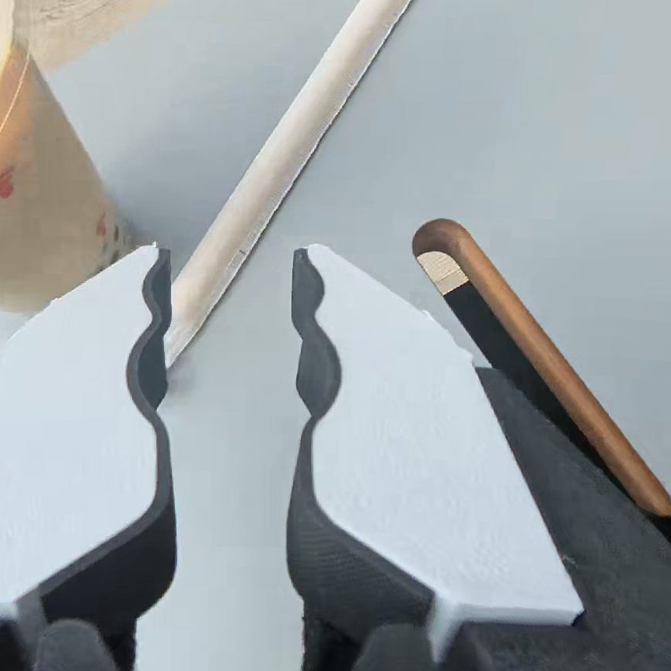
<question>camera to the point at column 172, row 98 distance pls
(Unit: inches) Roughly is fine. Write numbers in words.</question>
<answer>Ten inches</answer>
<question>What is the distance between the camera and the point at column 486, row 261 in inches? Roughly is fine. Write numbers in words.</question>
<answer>Nine inches</answer>
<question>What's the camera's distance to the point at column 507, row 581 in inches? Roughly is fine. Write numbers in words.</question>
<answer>Three inches</answer>
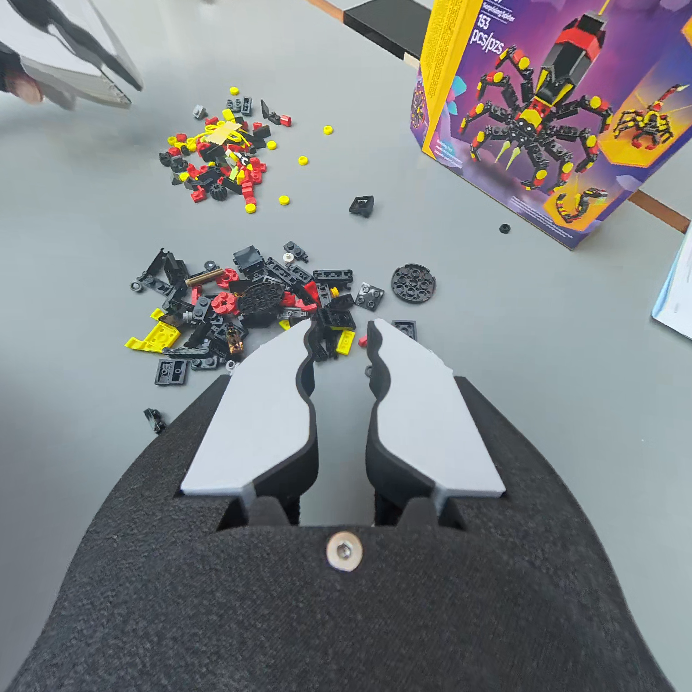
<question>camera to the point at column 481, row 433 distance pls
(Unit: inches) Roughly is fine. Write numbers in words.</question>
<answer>Three inches</answer>
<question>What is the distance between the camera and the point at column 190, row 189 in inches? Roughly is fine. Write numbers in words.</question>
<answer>Ten inches</answer>
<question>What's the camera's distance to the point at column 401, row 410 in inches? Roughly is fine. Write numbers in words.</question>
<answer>Three inches</answer>
